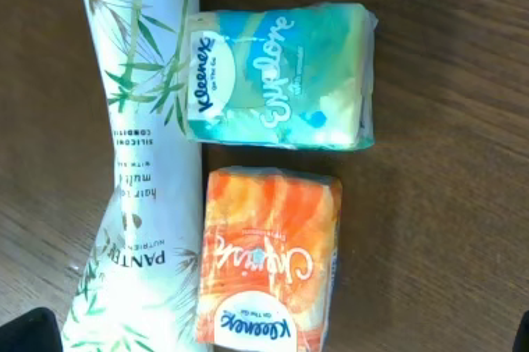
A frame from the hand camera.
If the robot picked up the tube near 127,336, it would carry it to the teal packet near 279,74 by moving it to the right in the frame.
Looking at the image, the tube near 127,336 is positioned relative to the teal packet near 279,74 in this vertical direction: down.
